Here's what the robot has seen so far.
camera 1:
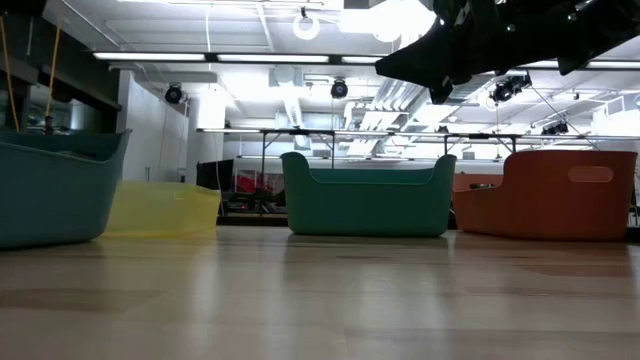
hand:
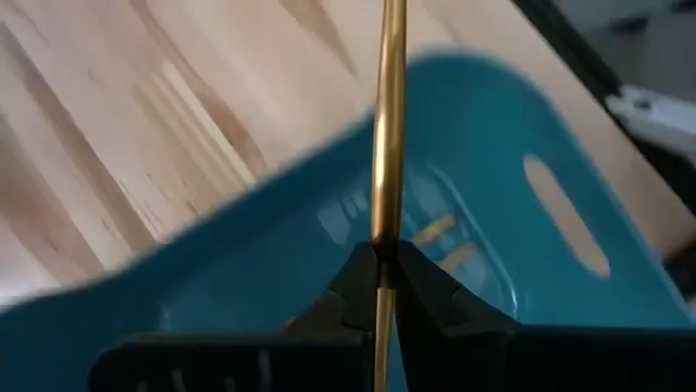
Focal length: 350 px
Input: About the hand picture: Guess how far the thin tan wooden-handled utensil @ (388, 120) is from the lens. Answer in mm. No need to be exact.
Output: 100
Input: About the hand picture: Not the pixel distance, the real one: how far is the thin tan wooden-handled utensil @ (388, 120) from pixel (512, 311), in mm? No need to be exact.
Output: 202
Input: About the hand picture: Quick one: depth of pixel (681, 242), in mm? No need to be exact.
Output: 242
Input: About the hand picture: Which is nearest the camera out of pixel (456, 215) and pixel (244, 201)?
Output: pixel (244, 201)
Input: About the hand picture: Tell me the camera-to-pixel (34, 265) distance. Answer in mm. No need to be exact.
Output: 269
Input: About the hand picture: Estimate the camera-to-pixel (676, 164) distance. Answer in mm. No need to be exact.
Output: 244
